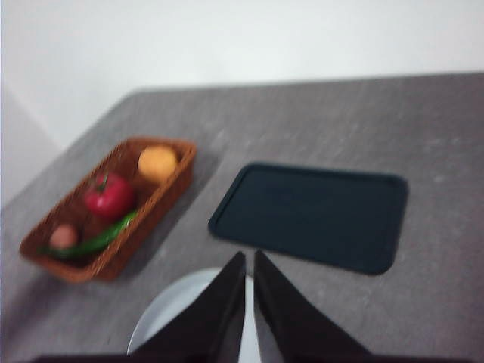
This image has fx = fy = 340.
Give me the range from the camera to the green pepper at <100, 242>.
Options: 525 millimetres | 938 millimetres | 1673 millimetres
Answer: 525 millimetres
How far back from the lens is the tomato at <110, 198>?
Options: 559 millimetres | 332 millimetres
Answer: 559 millimetres
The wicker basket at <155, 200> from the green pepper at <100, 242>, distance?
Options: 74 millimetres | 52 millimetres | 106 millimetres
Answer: 106 millimetres
